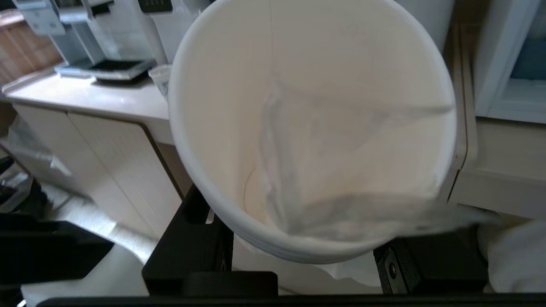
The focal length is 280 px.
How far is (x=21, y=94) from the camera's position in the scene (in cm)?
116.0

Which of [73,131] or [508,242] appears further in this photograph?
[73,131]

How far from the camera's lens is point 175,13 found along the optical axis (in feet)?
2.88

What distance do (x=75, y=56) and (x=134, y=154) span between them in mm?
651

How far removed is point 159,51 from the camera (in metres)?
1.03

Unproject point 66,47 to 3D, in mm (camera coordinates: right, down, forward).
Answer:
(-899, -455, 1196)

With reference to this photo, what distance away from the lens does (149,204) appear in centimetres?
122.1

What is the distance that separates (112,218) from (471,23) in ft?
6.40

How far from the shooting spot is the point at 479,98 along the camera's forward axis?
1.763 ft

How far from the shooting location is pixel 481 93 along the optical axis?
526 mm

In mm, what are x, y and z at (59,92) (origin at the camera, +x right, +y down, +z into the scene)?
(-857, -240, 1103)

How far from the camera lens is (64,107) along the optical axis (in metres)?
1.02

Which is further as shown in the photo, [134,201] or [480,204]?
[134,201]

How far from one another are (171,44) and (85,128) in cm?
43.8

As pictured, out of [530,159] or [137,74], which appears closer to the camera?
[530,159]

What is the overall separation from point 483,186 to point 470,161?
6.8 cm

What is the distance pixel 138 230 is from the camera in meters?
1.60
